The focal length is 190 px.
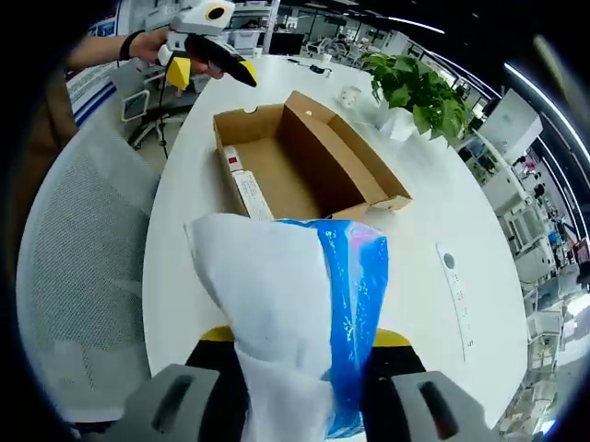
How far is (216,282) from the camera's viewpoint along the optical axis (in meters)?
0.069

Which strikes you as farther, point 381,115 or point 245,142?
point 381,115

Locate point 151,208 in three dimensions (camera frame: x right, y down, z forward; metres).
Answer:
(-0.311, -0.057, 0.300)

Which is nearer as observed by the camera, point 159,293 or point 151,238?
point 159,293

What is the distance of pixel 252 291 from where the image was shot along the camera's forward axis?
0.067m

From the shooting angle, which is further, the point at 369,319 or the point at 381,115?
the point at 381,115

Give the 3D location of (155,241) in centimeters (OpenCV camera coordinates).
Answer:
(-24.4, 0.8, 24.7)

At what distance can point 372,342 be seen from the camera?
7.3cm

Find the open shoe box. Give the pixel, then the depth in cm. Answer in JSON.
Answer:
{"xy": [305, 157], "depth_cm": 35.0}

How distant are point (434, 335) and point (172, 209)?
527 mm

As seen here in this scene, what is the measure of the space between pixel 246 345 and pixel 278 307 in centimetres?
2.0

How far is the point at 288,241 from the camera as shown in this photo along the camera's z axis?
3.10 inches

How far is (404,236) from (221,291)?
0.371m

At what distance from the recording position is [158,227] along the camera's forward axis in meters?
0.258

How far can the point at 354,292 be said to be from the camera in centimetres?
7.8

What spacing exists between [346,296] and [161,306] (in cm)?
26.8

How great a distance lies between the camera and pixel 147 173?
10.86 inches

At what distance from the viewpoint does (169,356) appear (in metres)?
0.178
